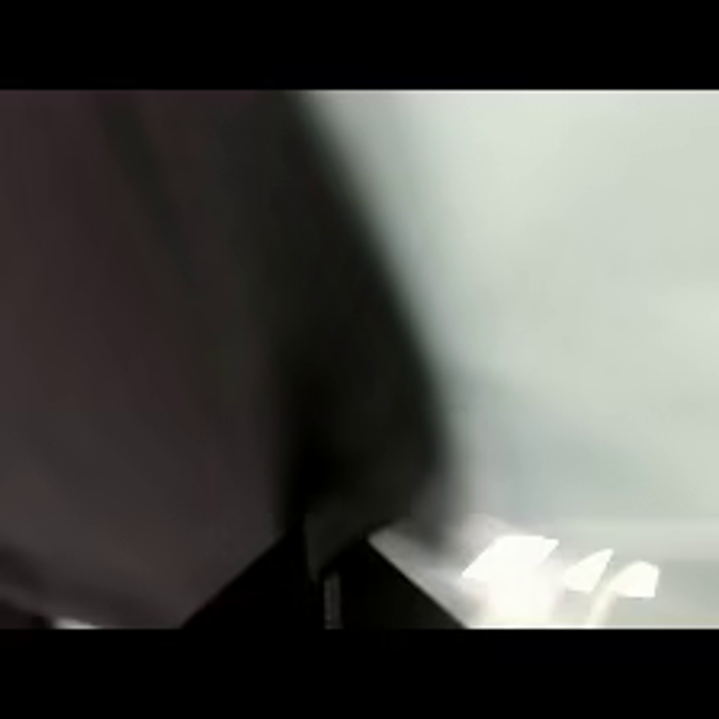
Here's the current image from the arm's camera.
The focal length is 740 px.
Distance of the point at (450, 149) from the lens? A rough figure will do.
Somewhere near 12 centimetres.

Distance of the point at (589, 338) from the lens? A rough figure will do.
Somewhere near 11 centimetres.

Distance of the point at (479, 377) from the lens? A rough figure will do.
Somewhere near 13 centimetres.

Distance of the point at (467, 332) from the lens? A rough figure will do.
Somewhere near 13 centimetres.

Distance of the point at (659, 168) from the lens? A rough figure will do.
Somewhere near 10 centimetres.

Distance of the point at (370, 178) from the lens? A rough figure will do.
Somewhere near 13 centimetres.

